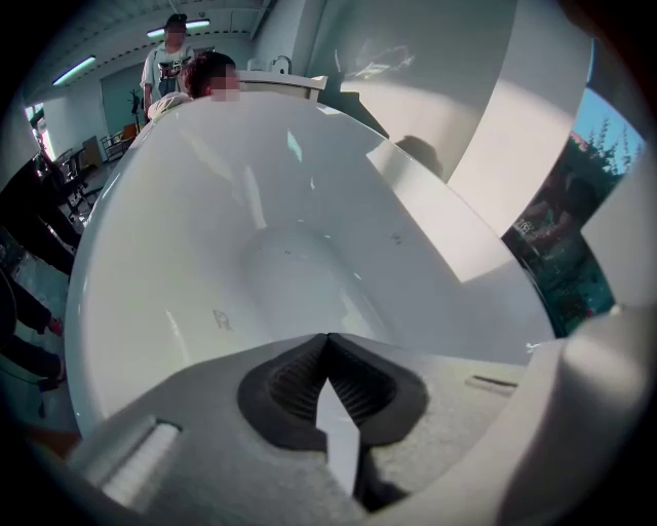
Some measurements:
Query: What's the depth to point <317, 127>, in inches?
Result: About 20.3 inches.
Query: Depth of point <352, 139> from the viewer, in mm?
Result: Maybe 504 millimeters.
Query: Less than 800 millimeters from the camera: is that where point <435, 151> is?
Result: Yes.
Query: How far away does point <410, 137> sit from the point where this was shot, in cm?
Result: 48.1 centimeters from the camera.
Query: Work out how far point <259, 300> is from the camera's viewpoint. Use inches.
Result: It's 18.9 inches away.
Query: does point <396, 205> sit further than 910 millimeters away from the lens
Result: No.
